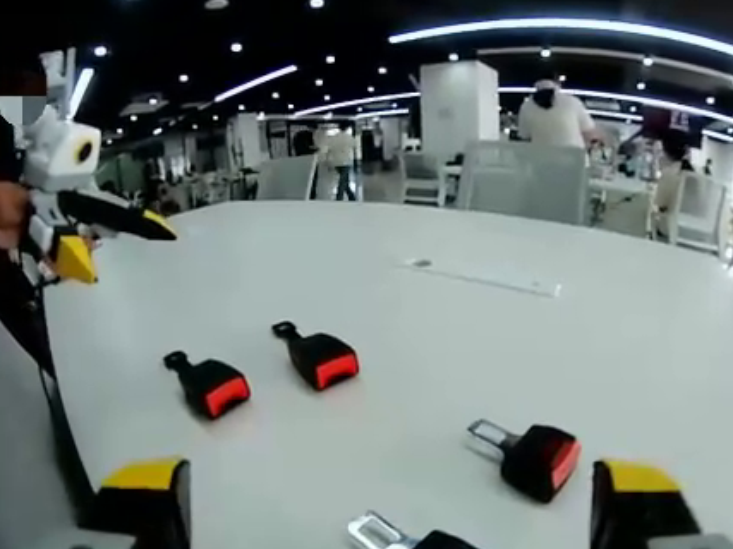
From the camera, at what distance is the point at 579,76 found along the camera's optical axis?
15.428 ft

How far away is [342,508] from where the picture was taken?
0.199 metres

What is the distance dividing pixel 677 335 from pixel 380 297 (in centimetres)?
44.2

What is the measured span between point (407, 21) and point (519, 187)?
412.2 cm

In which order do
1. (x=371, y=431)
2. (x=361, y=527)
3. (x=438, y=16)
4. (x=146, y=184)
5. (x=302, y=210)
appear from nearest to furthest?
(x=361, y=527) < (x=371, y=431) < (x=302, y=210) < (x=438, y=16) < (x=146, y=184)

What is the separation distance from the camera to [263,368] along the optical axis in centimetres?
36.4

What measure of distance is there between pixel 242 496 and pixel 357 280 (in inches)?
16.77

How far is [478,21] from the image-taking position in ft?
11.760

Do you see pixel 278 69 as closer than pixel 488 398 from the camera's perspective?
No

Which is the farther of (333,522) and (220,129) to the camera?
(220,129)

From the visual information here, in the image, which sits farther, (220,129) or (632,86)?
(220,129)

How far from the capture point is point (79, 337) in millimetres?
450

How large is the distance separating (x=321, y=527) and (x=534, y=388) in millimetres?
227

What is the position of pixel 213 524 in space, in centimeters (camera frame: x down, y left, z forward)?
(16.2, 10.3, 18.2)

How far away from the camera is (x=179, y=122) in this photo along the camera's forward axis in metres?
5.884

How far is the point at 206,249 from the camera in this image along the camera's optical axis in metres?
0.896

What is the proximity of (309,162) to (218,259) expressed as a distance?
1042 mm

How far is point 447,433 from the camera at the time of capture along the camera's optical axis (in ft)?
0.858

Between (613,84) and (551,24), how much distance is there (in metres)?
2.320

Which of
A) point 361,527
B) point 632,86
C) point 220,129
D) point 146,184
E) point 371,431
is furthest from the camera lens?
point 220,129

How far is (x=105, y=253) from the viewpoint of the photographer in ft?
3.471

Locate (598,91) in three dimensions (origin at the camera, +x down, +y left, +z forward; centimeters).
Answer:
(-317.7, -381.9, 461.2)

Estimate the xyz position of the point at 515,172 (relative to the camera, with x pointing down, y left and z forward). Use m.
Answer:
(-0.351, -0.496, 1.113)
